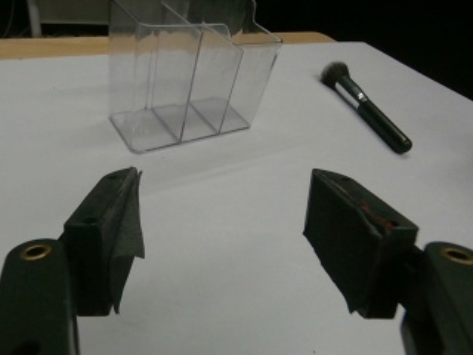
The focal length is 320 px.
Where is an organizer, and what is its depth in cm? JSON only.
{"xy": [192, 52], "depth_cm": 21.7}
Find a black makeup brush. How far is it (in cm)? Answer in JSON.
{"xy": [334, 76], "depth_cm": 40.6}
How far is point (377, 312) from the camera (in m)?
0.073
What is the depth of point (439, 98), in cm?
47.0
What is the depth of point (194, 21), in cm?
26.6
